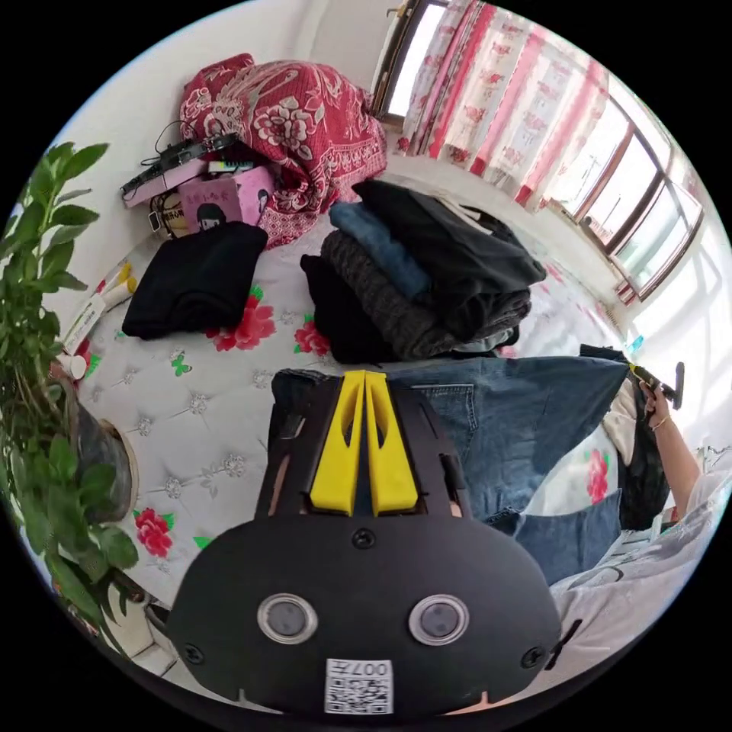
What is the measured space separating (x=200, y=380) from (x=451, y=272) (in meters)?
0.416

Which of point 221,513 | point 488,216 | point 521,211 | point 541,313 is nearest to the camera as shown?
point 221,513

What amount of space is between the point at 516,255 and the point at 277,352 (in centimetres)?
43.1

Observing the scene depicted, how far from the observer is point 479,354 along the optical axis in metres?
0.417

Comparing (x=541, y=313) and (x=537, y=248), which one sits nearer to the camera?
(x=541, y=313)

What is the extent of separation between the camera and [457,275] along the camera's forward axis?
8.53 inches

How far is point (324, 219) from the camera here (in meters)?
0.606

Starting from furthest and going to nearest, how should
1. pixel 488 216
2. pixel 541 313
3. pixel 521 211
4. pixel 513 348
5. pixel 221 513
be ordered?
pixel 521 211
pixel 541 313
pixel 513 348
pixel 488 216
pixel 221 513

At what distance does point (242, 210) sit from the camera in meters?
0.371

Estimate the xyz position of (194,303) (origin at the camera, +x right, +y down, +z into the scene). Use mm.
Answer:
(-289, -114, 274)

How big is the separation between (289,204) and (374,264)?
1.471 ft

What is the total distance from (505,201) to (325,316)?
165.5 cm

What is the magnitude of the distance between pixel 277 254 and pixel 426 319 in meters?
0.457

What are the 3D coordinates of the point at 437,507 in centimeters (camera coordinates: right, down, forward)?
(2.2, 4.3, 5.8)

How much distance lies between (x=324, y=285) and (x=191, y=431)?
13.53 inches

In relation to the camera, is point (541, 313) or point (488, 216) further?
point (541, 313)

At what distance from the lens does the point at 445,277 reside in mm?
222

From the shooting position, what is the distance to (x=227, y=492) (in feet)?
0.799

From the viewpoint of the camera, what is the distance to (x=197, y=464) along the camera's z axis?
248 millimetres

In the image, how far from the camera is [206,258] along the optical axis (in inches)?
11.84

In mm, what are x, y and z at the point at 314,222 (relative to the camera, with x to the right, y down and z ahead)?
(-173, -486, 581)

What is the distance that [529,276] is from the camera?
0.962 feet

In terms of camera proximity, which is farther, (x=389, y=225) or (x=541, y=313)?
(x=541, y=313)
